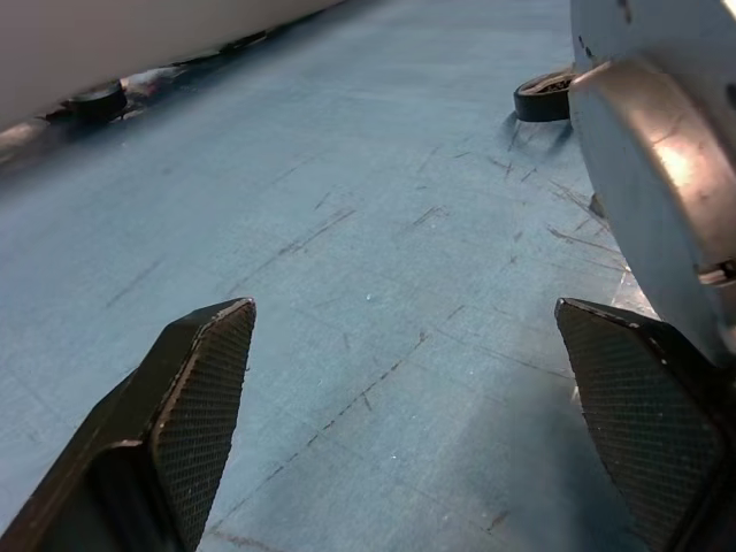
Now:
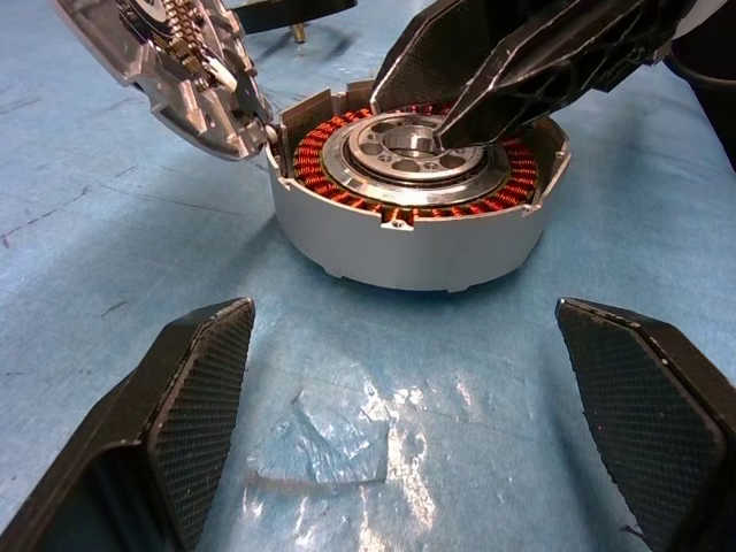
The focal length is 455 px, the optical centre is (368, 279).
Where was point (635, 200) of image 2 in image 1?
out of view
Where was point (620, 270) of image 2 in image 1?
out of view
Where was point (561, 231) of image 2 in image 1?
out of view
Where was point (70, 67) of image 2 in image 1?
[369, 170]
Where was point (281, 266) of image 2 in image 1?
hidden
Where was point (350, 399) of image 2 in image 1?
out of view
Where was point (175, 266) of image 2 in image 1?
[549, 464]
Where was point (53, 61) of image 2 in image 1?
[353, 164]
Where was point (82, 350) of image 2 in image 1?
out of view
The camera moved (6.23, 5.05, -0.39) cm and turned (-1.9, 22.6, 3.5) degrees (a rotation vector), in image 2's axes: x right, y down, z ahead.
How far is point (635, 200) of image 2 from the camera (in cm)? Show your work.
Same point in image 1: out of view, so can't triangulate
Estimated depth ≈ 17.8 cm
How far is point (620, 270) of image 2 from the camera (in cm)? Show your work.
Same point in image 1: out of view, so can't triangulate
Estimated depth ≈ 14.8 cm
